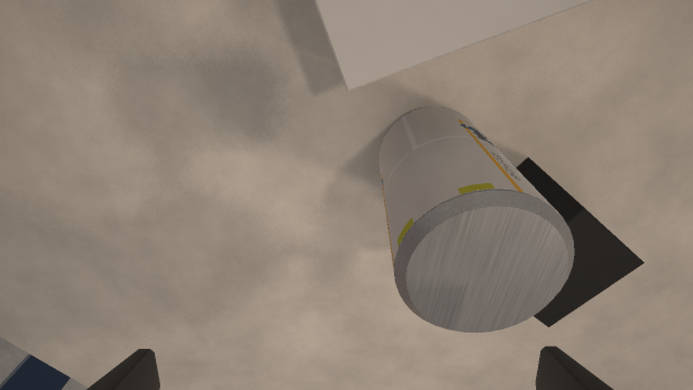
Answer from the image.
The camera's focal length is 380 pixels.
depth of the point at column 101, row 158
approximately 10 inches
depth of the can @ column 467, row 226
approximately 5 inches
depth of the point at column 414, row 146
approximately 7 inches
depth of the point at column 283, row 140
approximately 10 inches
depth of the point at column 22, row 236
approximately 11 inches
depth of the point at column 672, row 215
approximately 10 inches
